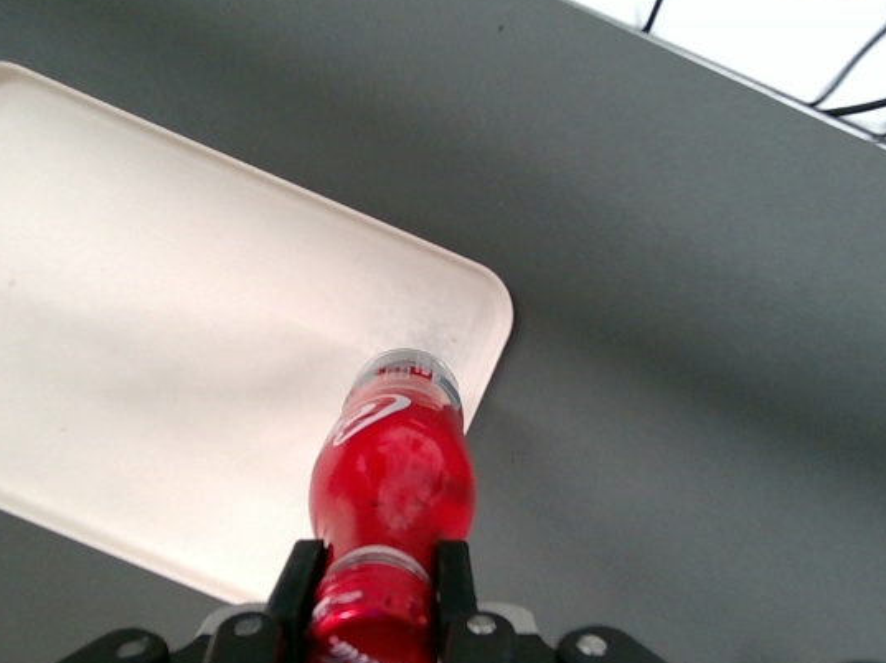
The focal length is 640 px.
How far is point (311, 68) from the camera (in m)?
0.405
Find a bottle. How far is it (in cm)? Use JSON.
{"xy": [388, 467], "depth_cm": 15.9}
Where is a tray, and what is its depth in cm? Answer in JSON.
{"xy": [73, 292], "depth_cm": 41.1}
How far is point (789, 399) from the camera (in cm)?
42.9
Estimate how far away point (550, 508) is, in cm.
43.1
